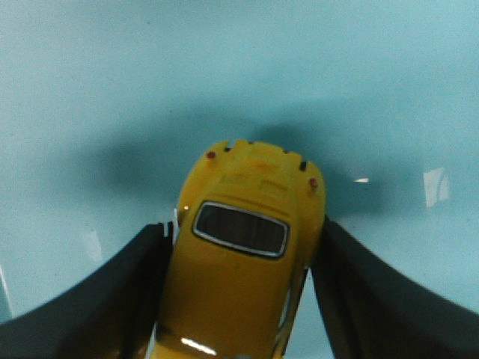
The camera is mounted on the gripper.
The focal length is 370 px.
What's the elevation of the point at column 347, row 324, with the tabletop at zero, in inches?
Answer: Its height is 2.6 inches.
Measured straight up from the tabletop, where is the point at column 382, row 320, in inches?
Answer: It's 3.3 inches up.
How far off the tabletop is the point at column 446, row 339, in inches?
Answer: Its height is 3.8 inches.
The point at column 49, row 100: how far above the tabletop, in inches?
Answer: It's 0.0 inches up.
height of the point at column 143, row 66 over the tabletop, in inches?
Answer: Its height is 0.0 inches.
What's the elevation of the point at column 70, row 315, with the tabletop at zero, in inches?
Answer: It's 3.6 inches up.
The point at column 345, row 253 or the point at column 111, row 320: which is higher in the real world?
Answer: The point at column 111, row 320 is higher.
